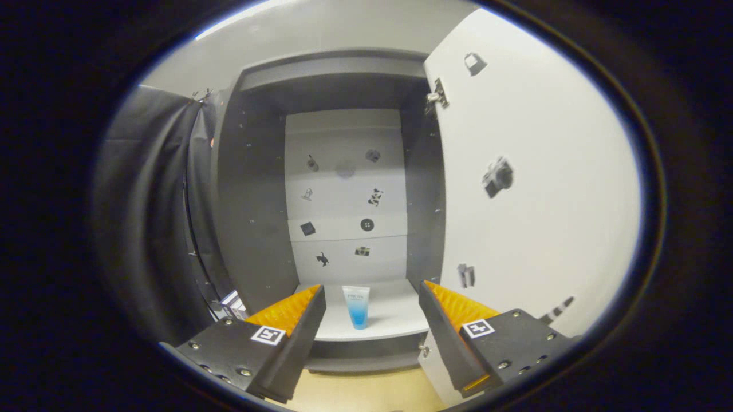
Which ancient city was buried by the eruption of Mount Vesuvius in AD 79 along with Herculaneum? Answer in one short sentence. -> Pompeii was buried along with Herculaneum.
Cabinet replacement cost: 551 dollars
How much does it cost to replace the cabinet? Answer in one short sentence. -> Replacing the cabinet costs 551 dollars.
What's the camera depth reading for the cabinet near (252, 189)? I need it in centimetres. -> Depth: 32.0 cm.
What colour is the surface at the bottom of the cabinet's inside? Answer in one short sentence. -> The surface at the bottom of the cabinet's inside is white.
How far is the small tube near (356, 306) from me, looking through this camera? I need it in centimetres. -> Around 30.9 cm.
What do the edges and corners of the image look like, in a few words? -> Dark, with a rounded fisheye border
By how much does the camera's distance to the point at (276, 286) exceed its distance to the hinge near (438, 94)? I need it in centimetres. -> Something like 11.9 cm.
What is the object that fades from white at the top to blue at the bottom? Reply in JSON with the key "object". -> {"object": "tube"}
